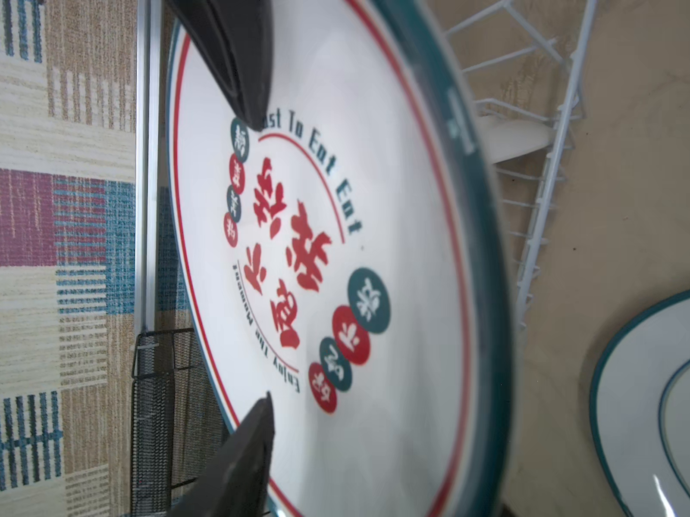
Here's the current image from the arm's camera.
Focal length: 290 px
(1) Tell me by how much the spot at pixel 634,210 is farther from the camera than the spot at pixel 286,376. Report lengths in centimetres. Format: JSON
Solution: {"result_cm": 9.3}
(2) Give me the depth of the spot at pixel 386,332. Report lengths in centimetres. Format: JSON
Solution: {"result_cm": 7.5}
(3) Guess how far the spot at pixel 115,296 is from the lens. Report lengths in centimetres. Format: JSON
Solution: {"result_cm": 50.1}
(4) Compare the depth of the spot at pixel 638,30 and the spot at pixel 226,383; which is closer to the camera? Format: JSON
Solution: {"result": "spot at pixel 226,383"}
